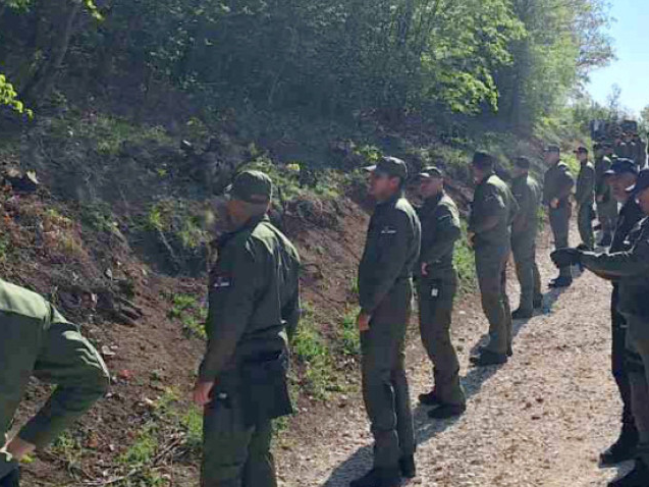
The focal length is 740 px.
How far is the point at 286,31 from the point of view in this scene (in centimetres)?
1504

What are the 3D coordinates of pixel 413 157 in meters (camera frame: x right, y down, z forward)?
(2.15, -2.08, 17.89)

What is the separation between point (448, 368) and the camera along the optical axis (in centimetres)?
742

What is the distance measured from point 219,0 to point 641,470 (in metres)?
10.7

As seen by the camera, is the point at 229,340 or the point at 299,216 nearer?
the point at 229,340

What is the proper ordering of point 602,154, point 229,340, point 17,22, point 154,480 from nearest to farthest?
1. point 229,340
2. point 154,480
3. point 17,22
4. point 602,154

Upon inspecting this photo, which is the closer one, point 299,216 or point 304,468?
point 304,468

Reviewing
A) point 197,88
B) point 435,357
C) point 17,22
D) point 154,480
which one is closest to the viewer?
point 154,480

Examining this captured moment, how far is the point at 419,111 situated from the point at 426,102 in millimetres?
772

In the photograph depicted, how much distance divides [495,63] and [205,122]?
16.3 meters

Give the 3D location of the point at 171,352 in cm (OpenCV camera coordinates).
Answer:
(-159, 113, 782)

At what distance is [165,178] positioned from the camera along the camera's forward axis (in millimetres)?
10774

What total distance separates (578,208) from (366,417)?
889 cm

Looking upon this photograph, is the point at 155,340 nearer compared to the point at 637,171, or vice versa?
the point at 637,171

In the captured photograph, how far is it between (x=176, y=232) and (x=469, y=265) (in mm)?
5998

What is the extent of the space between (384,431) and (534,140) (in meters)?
24.9

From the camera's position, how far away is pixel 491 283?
892 cm

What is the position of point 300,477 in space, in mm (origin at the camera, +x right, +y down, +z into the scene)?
(-207, 2004, 6345)

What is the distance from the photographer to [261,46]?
15204 millimetres

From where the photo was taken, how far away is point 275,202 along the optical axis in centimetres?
1173

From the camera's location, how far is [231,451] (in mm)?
4297

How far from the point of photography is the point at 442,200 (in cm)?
766

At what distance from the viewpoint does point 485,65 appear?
24.0 meters
